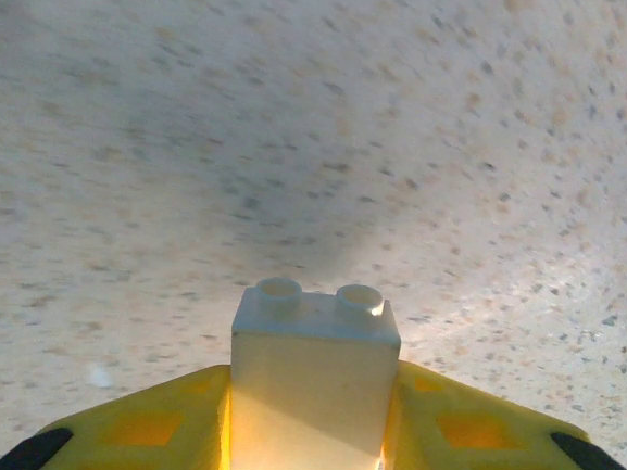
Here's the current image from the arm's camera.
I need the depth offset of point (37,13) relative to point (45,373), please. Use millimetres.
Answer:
About -30 mm
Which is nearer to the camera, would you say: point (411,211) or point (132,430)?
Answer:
Point (132,430)
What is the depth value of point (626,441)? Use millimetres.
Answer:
About 147 mm
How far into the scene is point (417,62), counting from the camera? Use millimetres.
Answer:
About 116 mm
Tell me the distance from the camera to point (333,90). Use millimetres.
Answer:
About 118 mm
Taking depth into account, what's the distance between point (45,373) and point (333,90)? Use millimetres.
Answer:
About 136 mm
